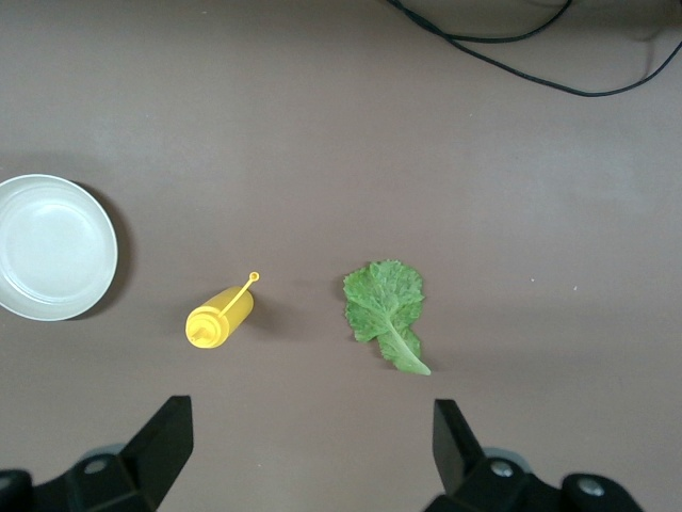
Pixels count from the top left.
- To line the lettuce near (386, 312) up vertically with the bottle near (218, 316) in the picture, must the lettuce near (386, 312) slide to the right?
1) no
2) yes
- 1) no
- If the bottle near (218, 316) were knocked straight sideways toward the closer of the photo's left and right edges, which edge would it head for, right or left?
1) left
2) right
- 1) left
